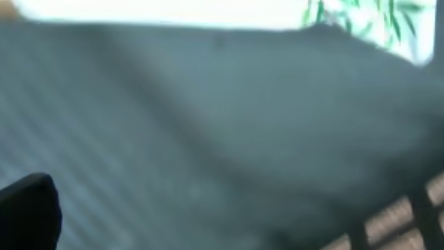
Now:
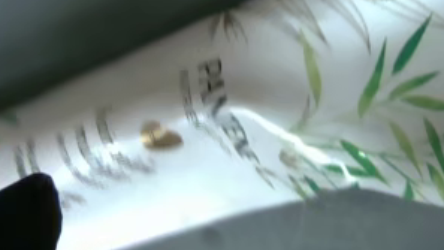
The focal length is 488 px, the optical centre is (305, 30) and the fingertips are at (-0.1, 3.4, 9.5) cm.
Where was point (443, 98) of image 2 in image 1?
out of view
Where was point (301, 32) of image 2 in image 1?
out of view
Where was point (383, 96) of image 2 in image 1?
out of view
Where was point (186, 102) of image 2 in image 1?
out of view
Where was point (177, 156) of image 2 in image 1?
out of view
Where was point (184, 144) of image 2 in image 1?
out of view
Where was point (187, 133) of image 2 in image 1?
out of view
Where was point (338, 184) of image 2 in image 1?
[337, 8]
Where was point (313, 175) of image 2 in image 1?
out of view
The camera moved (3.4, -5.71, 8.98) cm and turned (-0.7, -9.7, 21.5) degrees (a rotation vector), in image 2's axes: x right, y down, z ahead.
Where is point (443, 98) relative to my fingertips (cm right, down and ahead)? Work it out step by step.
Same point in image 1: out of view, so can't triangulate
Depth by eye ≈ 11.6 cm
Right of the camera = (x - centre x) · depth / focal length = (443 - 305) · 11.6 / 488 = 3.3 cm
Down from the camera = (y - centre y) · depth / focal length = (98 - 30) · 11.6 / 488 = 1.6 cm
Offset = (right, down, depth) - fingertips = (3.3, 1.6, 11.6) - (-0.1, 3.4, 9.5) = (3.4, -1.8, 2.1) cm
Between the fingers? no
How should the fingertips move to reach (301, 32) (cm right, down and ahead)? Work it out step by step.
Same point in image 1: out of view, so can't triangulate
Depth by eye ≈ 11.6 cm
Right of the camera = (x - centre x) · depth / focal length = (301 - 305) · 11.6 / 488 = -0.1 cm
Down from the camera = (y - centre y) · depth / focal length = (32 - 30) · 11.6 / 488 = 0.0 cm
Offset = (right, down, depth) - fingertips = (-0.1, 0.0, 11.6) - (-0.1, 3.4, 9.5) = (0.0, -3.4, 2.1) cm
Between the fingers? no
